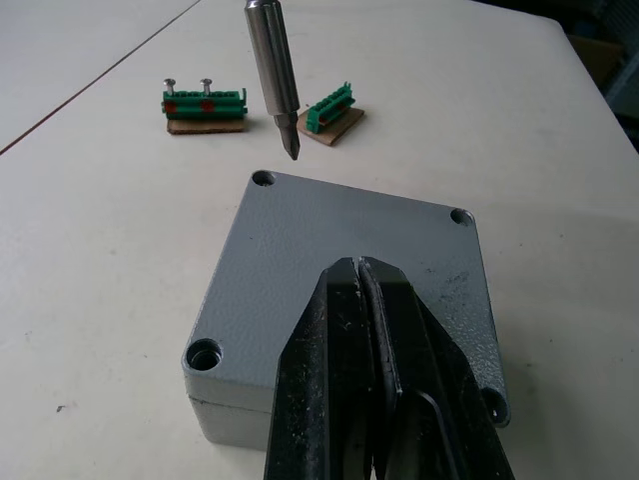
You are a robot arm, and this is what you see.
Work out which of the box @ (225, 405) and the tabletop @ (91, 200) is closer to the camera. the box
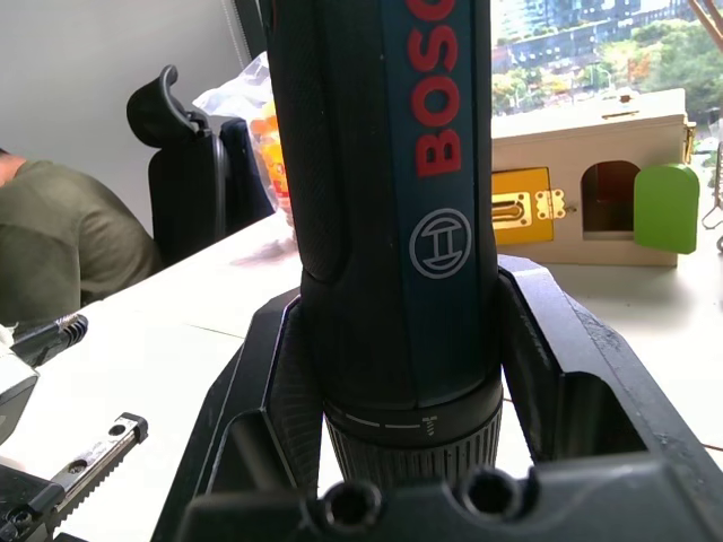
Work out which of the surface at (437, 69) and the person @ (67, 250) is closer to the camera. the surface at (437, 69)
